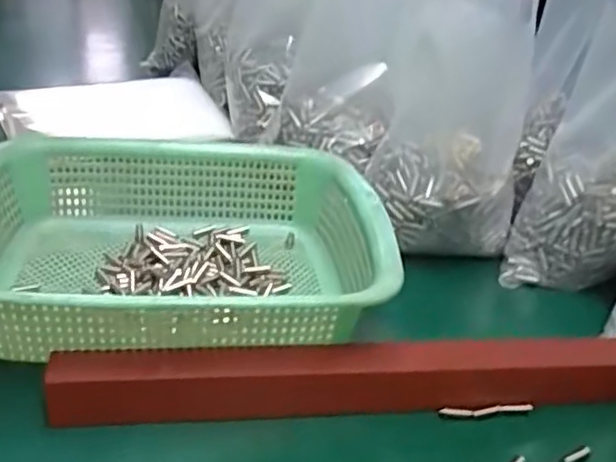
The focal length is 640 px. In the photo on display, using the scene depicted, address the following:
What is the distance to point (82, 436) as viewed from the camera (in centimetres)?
36.5

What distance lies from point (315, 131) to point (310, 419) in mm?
290

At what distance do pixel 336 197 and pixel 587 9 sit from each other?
0.919 feet

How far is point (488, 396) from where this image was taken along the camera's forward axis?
0.424 m

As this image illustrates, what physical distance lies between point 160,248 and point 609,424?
350 mm

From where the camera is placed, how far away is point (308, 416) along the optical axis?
40.4 cm

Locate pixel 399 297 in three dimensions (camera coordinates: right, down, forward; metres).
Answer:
(0.081, 0.059, 0.570)

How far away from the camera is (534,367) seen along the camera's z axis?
0.417 m

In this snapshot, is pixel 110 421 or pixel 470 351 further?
pixel 470 351

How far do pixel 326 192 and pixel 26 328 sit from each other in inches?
10.67

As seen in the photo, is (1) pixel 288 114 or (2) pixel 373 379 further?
(1) pixel 288 114

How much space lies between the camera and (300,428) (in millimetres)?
396

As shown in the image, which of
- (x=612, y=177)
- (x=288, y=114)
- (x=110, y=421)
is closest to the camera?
(x=110, y=421)

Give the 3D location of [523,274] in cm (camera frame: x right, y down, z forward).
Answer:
(18.4, 3.7, 55.7)

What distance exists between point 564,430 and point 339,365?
15.4cm

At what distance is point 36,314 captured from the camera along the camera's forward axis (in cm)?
35.6

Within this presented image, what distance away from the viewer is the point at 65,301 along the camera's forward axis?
0.344 m

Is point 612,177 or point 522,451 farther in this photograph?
point 612,177

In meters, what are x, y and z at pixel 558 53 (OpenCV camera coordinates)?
(0.227, -0.161, 0.591)

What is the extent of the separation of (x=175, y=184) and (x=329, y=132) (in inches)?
6.08

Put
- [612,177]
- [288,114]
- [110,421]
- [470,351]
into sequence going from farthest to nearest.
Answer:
[288,114], [612,177], [470,351], [110,421]

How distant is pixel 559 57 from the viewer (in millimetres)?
590

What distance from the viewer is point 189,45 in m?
0.867
